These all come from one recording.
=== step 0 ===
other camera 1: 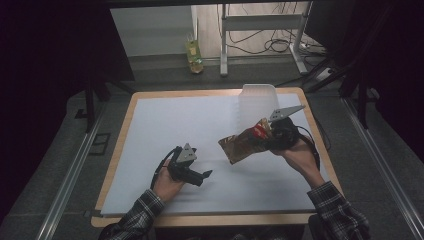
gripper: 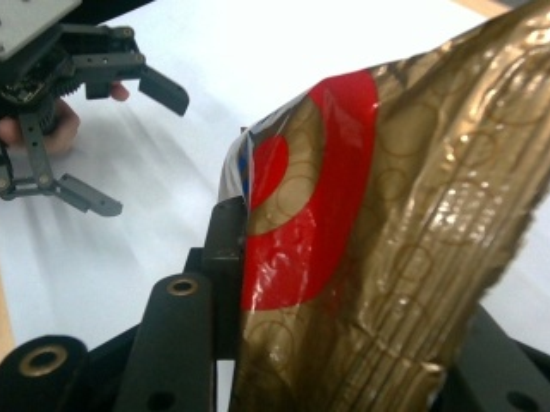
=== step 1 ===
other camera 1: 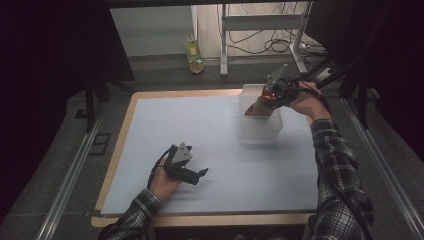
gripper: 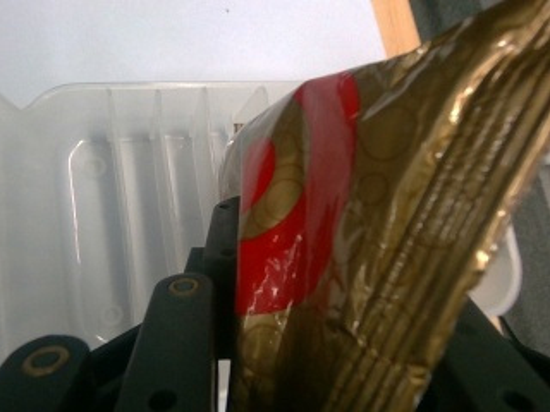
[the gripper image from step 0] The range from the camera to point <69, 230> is 29.0 centimeters.
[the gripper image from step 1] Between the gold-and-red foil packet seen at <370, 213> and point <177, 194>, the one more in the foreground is the gold-and-red foil packet seen at <370, 213>.
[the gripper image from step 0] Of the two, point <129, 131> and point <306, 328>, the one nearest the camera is point <306, 328>.
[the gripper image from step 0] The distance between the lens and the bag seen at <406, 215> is 5.5 centimeters.
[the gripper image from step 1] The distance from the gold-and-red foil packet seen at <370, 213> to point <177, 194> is 19.4 centimeters.
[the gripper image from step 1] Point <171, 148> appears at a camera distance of 23.6 centimeters.
